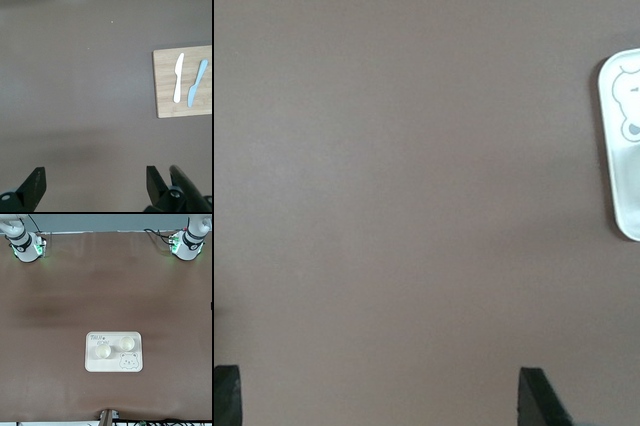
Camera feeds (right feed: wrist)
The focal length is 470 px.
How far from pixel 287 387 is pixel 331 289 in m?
0.143

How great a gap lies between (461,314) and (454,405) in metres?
0.120

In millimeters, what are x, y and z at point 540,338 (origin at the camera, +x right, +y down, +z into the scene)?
(140, 156, 588)

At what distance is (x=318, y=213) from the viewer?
0.571 m

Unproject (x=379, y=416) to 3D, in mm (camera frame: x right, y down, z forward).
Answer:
(-60, 260, 598)

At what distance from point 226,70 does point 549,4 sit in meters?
0.386

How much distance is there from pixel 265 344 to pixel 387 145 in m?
0.294

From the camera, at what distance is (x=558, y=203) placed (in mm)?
571

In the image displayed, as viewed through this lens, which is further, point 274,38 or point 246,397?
point 246,397

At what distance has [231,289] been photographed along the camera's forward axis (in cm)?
58.0

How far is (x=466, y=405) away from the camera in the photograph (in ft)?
1.956

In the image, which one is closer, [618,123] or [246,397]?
[618,123]

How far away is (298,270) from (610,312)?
15.21 inches

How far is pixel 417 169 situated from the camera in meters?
0.566

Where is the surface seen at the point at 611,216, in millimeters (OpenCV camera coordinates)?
(220, 4, 572)

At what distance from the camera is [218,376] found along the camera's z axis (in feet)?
0.451

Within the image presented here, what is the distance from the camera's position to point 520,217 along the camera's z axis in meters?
0.572

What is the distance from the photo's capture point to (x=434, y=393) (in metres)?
0.595

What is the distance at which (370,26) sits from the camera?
548mm

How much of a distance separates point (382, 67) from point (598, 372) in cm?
45.7

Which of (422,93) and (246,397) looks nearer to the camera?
(422,93)
